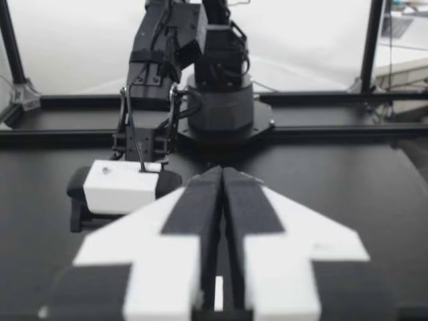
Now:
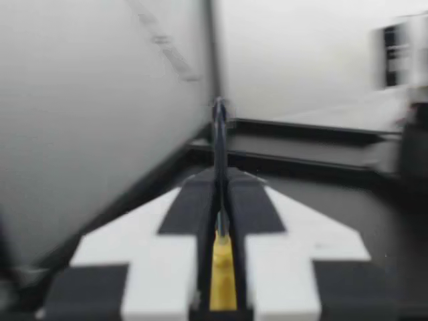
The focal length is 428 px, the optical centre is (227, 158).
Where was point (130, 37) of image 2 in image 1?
out of view
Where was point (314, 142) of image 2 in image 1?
[119, 111]
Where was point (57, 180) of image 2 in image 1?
out of view
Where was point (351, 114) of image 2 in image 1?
hidden
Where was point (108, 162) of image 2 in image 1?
out of view
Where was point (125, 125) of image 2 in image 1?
out of view
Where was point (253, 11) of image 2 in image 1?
out of view
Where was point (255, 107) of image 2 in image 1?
[57, 83]
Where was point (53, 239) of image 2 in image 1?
out of view
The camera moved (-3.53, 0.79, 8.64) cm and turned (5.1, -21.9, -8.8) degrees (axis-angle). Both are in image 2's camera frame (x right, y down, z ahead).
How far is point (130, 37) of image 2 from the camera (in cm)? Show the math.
In image 1: out of view, so can't triangulate
Estimated depth ≈ 61.7 cm
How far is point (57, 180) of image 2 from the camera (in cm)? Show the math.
In image 1: out of view, so can't triangulate
Estimated depth ≈ 51.0 cm
